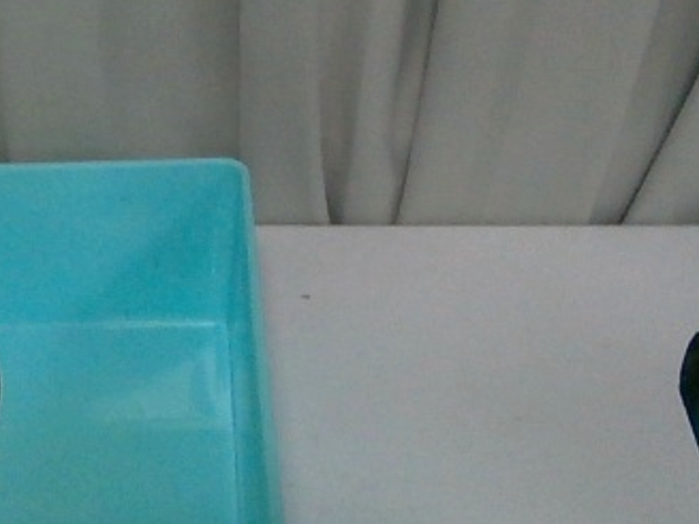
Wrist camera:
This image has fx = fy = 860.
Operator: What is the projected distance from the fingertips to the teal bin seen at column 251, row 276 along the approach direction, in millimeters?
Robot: 209 millimeters.
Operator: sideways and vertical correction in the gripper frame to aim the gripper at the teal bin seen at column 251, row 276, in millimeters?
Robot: 8 millimeters to the left / 151 millimeters down.
